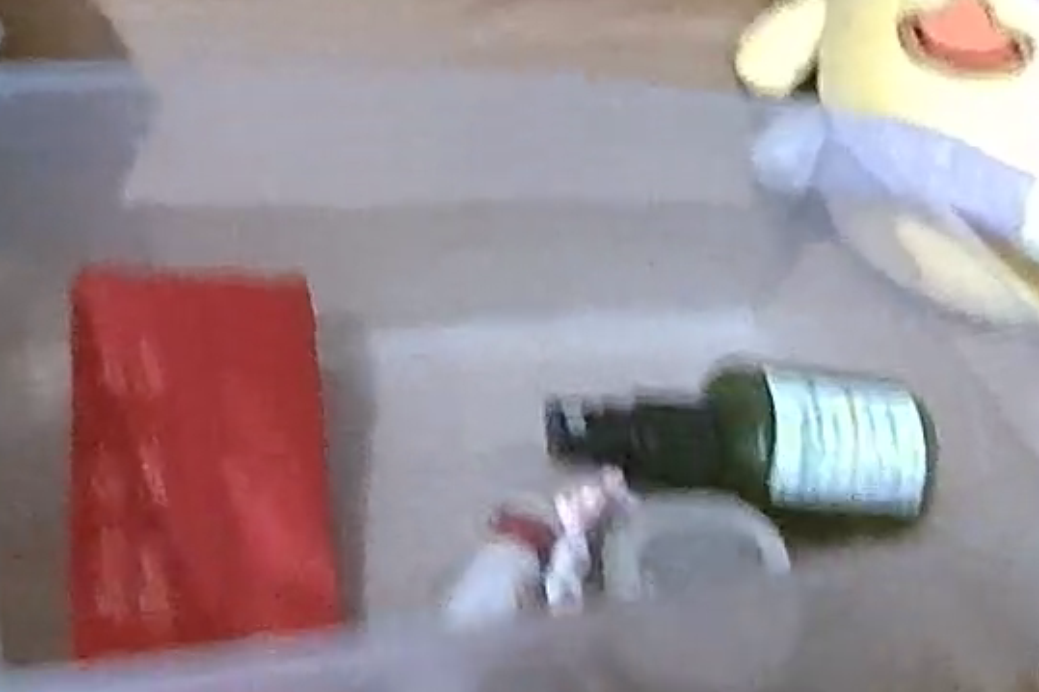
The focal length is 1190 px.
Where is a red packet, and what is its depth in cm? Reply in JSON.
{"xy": [201, 461], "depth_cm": 24.5}
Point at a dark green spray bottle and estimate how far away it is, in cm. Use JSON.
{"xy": [806, 444], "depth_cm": 25.8}
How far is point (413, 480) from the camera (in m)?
0.285
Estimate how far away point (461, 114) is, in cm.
28.4
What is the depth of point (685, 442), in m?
0.265
